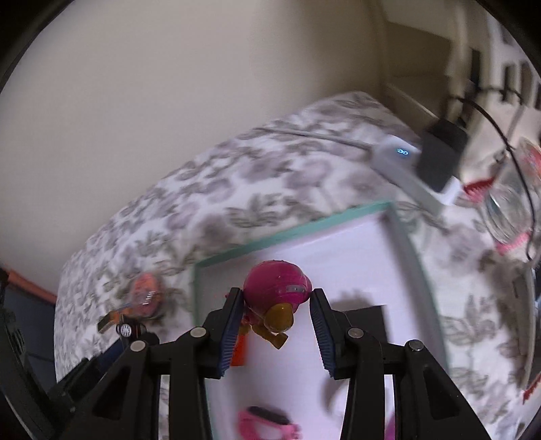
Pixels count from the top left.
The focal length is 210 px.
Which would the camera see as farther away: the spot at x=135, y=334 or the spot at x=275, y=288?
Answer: spot at x=135, y=334
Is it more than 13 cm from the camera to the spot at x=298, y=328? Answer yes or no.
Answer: yes
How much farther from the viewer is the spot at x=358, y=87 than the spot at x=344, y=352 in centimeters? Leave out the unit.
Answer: 27.5
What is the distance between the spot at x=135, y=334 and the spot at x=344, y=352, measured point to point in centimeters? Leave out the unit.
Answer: 17.1
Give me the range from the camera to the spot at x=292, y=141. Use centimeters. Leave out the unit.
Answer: 31.4
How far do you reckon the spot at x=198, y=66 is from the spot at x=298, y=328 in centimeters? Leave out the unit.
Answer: 43.6
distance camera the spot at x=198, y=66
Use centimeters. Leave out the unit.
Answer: 26.3
